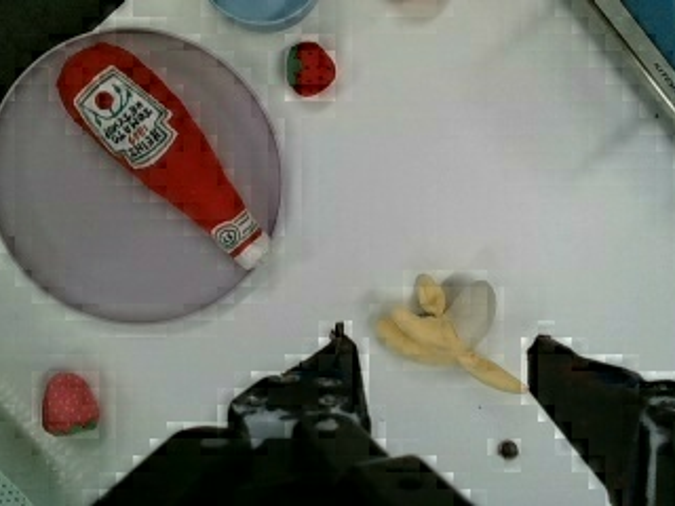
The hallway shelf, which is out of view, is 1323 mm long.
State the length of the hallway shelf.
1323 mm
Distance from the grey plate located at (74, 243) to the banana located at (441, 334) (centimetres)? Digits only.
32.5
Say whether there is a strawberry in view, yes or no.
Yes, there is a strawberry in view.
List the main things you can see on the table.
Plate, ketchup bottle, two strawberries, peeled banana, part of a blue container
How far away does the grey plate located at (74, 243) sit from the point where this was shot (centimetres)? Digits only.
55.7
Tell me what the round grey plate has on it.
A red Heinz ketchup bottle is on the plate.
Report the point-to-point distance between the spot at (28, 226) and the spot at (155, 173). (Unit: centimetres) Digits only.
12.3
distance camera the ketchup bottle located at (163, 148)
(Unit: centimetres) Digits only.
51.5
